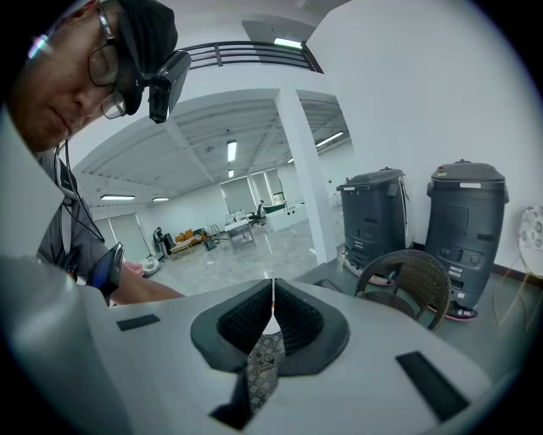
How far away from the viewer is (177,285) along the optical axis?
2505 millimetres

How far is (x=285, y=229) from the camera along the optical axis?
14.823 ft

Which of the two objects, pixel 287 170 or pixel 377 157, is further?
pixel 287 170

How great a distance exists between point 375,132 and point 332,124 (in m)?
2.36

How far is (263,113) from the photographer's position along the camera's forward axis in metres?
2.02

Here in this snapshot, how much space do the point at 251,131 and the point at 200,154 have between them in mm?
1362

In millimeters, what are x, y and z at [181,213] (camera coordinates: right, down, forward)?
(-4077, -121, 5012)

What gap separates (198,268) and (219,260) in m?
0.64

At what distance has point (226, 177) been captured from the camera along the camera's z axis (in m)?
5.21

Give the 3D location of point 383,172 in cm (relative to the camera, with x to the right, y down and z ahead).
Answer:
(110.1, -43.8, 99.1)

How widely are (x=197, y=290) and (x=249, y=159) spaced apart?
447.6 cm

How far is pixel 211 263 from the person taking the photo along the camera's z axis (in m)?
3.30

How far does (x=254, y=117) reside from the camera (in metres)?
2.09

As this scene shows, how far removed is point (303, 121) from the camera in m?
1.33

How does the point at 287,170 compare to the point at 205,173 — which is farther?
the point at 287,170

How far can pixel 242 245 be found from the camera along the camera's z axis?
408.8cm
